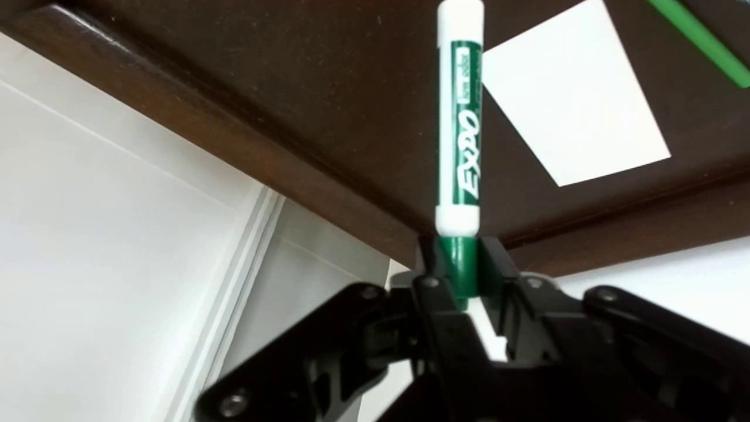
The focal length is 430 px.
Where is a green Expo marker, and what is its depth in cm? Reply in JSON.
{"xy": [459, 106], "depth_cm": 15.8}
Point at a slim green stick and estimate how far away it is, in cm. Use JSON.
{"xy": [686, 22], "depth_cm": 20.1}
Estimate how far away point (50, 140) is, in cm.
124.3
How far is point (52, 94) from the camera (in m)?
1.300
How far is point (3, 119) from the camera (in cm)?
118.3
